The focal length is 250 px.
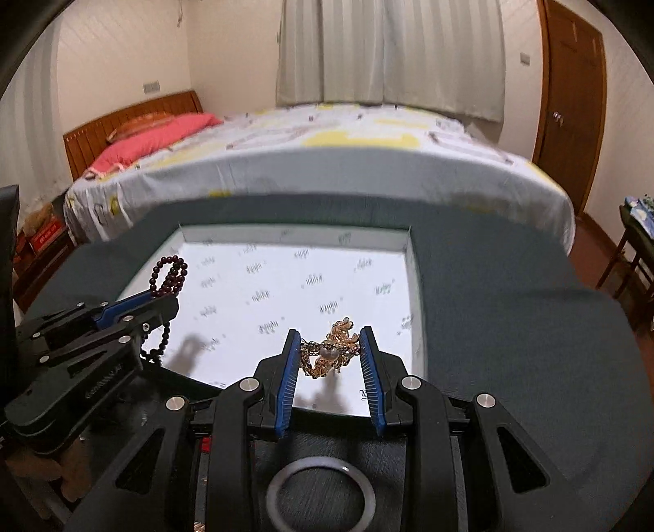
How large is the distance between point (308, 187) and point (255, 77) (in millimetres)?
1764

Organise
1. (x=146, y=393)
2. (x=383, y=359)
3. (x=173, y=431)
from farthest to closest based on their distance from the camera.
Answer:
(x=146, y=393), (x=383, y=359), (x=173, y=431)

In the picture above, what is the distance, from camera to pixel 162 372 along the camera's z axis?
15.7 centimetres

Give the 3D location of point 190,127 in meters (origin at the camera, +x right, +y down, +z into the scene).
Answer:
(-0.833, -0.867, 1.127)

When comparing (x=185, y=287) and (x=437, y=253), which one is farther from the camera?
(x=437, y=253)

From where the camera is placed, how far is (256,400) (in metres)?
0.07

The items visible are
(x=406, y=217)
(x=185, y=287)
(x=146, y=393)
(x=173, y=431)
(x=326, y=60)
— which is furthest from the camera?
(x=326, y=60)

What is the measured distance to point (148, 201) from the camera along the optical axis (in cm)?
59.1

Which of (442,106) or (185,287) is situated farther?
(442,106)

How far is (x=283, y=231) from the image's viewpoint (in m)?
0.30

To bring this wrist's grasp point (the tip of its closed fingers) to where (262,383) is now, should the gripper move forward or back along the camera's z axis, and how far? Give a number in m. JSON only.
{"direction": "back", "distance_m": 0.053}

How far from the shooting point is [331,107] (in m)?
1.36

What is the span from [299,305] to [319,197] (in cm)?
27.9

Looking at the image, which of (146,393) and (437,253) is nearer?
(146,393)

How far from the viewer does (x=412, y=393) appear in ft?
0.23

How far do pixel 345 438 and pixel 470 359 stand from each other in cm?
12.2

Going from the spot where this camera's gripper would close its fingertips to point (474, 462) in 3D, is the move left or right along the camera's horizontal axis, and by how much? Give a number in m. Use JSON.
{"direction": "right", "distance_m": 0.039}

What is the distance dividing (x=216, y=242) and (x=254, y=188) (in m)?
0.23

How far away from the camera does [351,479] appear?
12.3cm

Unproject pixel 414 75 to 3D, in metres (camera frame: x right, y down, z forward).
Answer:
(0.552, -1.307, 1.191)

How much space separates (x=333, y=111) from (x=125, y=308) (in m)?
1.32

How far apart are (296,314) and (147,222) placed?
475mm

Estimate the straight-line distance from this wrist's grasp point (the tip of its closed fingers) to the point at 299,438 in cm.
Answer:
8.3

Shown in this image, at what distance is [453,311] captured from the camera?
0.731 ft

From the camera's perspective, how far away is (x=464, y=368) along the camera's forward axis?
17.7 cm

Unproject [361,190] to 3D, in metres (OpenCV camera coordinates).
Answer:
(0.060, -0.160, 0.458)

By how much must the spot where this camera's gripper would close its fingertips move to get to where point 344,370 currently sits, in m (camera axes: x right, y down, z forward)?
(0.010, 0.039, 0.056)
